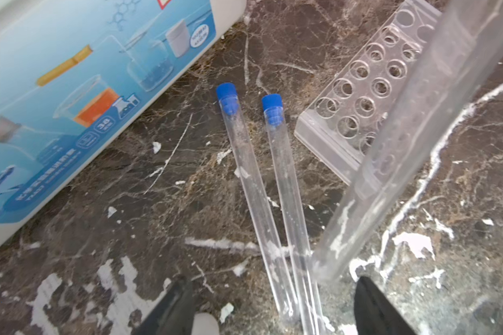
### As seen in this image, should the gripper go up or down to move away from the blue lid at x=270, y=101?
Down

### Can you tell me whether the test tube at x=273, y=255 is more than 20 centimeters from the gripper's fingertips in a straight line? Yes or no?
No

